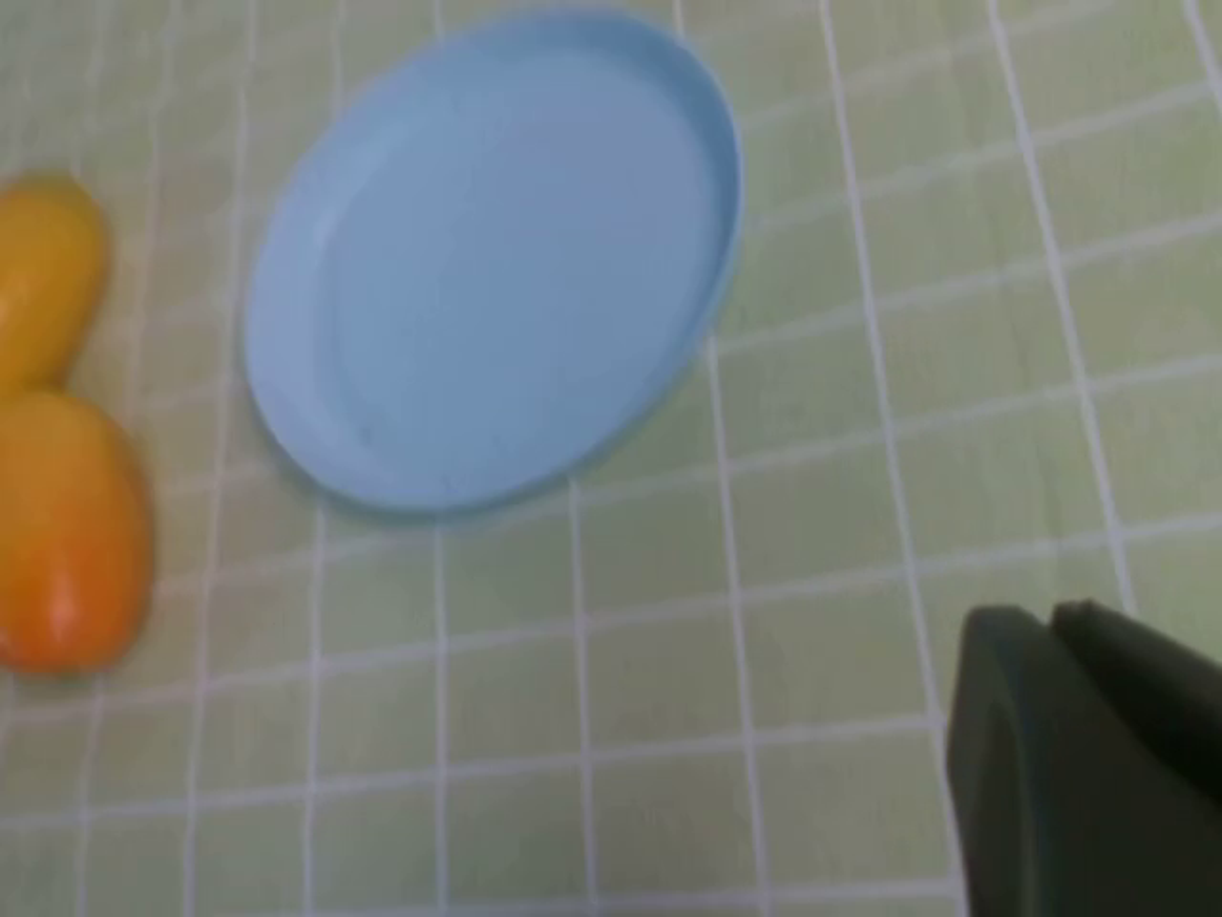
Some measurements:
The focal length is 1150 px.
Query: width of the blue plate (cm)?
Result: ~19.5 cm
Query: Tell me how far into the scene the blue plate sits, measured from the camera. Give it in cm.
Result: ~41.4 cm
